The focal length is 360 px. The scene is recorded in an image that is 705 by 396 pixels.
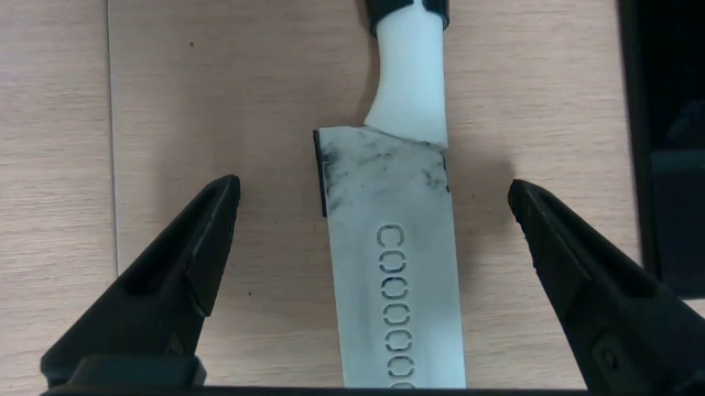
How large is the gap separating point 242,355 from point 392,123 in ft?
0.309

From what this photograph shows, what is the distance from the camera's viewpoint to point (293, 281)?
0.415ft

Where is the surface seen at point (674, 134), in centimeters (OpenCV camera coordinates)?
(12.3, -2.3, 13.7)

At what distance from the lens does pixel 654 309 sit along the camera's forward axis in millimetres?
70

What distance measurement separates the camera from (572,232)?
0.094 m

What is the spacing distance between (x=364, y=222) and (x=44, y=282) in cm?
11.0

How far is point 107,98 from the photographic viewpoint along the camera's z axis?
129 millimetres

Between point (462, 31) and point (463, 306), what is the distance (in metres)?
0.103

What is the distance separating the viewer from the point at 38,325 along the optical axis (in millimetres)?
121

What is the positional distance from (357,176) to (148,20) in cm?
9.7

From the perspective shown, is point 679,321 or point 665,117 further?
point 665,117

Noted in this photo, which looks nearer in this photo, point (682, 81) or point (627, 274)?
point (627, 274)

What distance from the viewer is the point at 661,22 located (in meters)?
0.140

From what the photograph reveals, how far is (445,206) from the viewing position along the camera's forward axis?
122 millimetres

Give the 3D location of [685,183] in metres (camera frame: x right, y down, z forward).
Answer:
(0.126, -0.005, 0.136)

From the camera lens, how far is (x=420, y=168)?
12.1 centimetres

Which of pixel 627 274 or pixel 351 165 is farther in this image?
pixel 351 165

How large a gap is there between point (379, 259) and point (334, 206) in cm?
2.3

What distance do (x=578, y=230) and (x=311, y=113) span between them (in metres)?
0.092

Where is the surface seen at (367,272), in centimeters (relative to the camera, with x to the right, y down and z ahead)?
(0.5, 2.5, 11.8)

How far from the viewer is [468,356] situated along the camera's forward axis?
12.8cm
